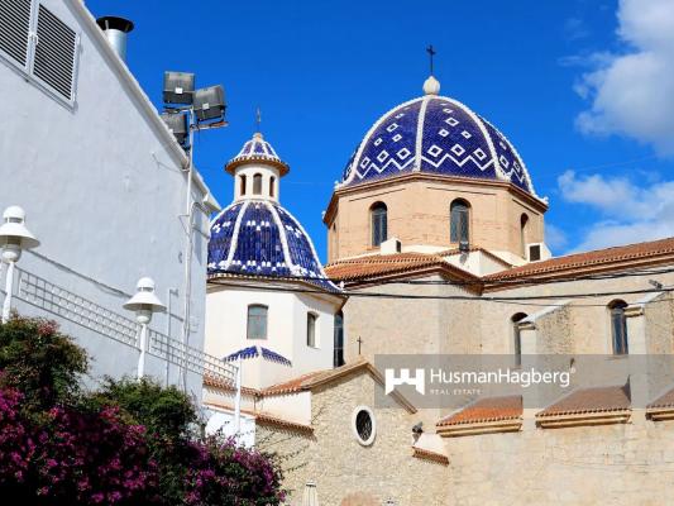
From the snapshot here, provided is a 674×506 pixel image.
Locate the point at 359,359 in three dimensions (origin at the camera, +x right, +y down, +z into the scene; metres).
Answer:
(0.49, 2.30, 21.81)

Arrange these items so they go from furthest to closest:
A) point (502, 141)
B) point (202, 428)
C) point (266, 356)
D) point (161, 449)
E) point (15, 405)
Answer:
point (502, 141)
point (266, 356)
point (202, 428)
point (161, 449)
point (15, 405)

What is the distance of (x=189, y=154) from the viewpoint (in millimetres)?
15608

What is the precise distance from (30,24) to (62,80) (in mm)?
785

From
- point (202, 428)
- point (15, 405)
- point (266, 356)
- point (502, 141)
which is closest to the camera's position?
point (15, 405)

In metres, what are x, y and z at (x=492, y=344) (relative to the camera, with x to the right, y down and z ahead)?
(4.16, 2.45, 27.03)

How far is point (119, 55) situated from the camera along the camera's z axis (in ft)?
48.5

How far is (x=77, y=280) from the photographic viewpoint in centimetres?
1233

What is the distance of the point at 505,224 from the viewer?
96.2 ft

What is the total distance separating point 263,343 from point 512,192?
11320 mm

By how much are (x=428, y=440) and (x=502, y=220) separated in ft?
26.0

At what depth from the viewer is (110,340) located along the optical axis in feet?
38.9

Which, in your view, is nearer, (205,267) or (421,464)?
(205,267)

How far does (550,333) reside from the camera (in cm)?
2499

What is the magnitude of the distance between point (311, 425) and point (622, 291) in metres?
9.44

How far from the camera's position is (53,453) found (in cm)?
838

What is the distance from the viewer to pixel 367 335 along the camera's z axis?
87.3 feet

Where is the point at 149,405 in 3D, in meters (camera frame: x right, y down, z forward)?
(-1.94, 1.58, 10.51)

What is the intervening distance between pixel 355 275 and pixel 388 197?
3653 mm

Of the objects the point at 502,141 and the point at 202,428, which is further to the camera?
the point at 502,141

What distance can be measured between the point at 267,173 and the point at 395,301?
516 centimetres

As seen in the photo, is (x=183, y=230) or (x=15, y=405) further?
(x=183, y=230)

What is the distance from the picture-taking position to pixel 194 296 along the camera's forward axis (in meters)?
15.3
